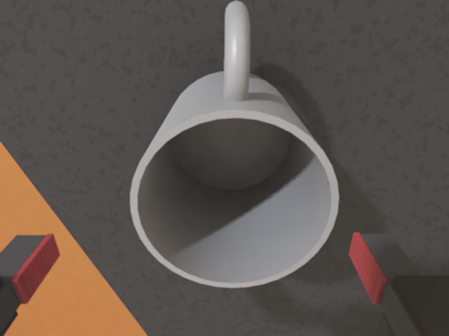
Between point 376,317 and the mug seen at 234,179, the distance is eight inches.
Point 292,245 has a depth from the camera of six inches.
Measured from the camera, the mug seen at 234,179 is nine inches away.
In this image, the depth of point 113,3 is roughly seven inches.
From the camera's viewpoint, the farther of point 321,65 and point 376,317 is point 376,317.
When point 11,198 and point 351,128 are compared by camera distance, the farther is point 11,198.
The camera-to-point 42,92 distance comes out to eight inches.
